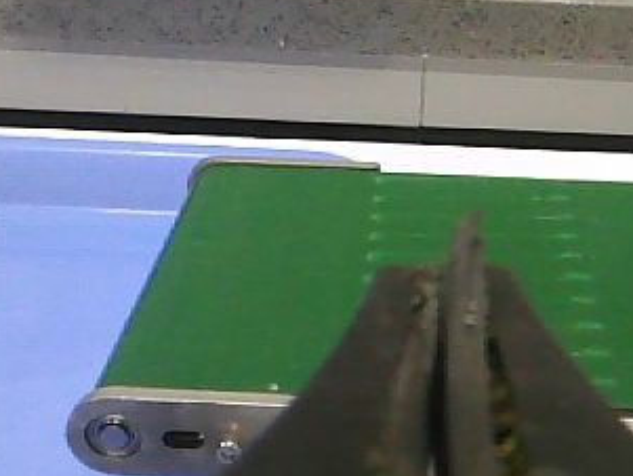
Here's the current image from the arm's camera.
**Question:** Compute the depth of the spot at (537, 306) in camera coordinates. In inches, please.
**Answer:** Roughly 14.0 in.

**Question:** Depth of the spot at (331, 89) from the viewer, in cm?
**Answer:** Roughly 62.3 cm.

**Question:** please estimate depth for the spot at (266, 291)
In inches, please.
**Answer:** Roughly 14.4 in.

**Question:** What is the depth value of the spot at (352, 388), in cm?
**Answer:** Roughly 9.1 cm.

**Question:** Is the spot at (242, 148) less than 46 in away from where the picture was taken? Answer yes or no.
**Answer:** Yes.

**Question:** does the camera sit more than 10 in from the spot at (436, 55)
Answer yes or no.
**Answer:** Yes.

